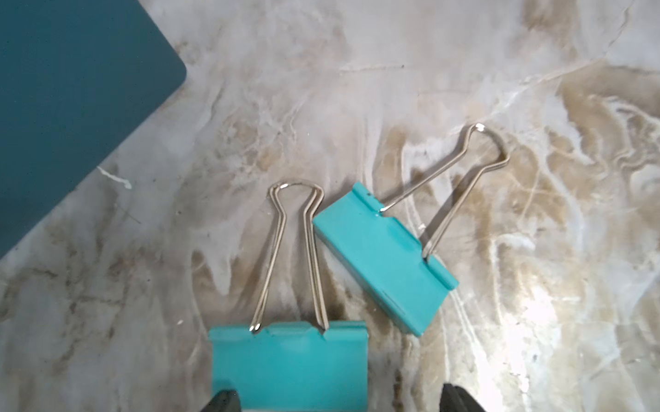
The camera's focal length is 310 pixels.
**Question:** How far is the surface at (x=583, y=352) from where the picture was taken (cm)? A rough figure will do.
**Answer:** About 11 cm.

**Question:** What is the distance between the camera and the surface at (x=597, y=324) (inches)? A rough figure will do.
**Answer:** About 4 in.

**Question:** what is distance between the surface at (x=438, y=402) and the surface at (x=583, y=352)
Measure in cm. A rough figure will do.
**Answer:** About 6 cm.

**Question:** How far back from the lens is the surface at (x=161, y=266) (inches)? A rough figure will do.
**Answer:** About 5 in.

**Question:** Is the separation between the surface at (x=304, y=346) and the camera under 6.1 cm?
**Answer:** No.

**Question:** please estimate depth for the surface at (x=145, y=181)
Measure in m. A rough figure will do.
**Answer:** About 0.13 m.

